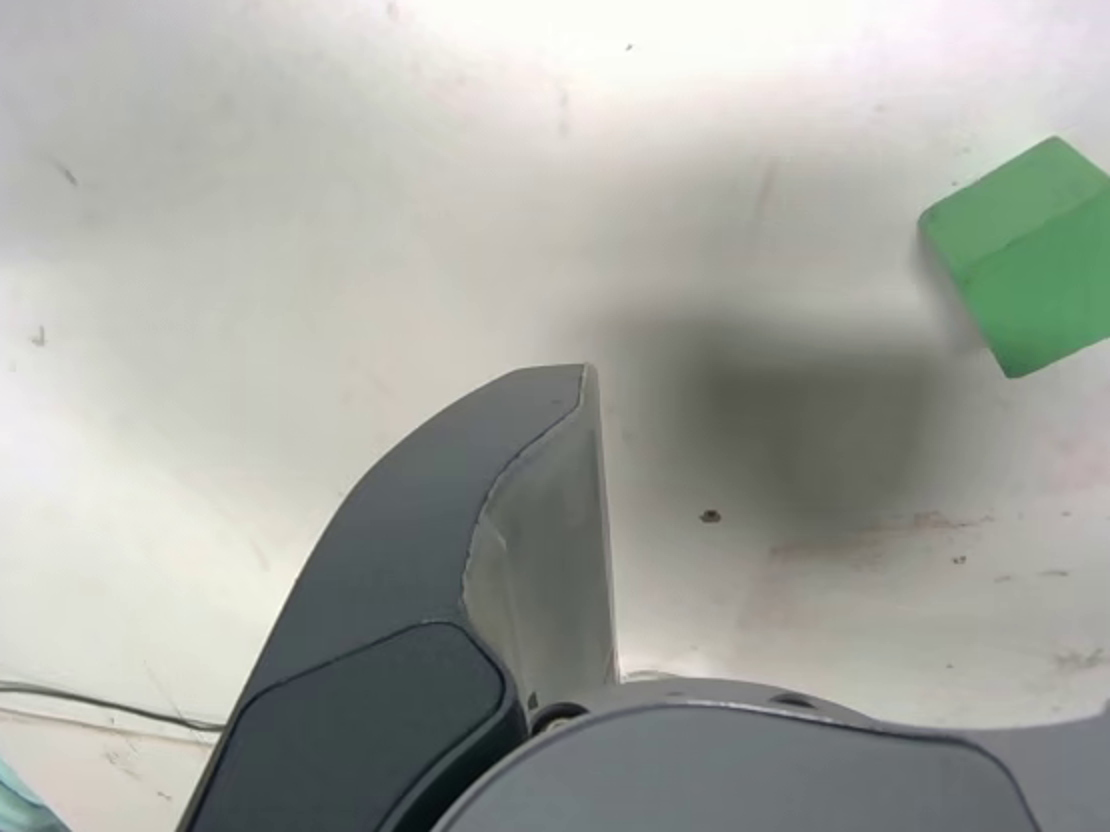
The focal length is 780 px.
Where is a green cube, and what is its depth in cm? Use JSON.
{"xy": [1041, 245], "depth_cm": 18.9}
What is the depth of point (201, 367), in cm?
29.1
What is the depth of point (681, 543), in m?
0.314
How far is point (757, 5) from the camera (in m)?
0.200
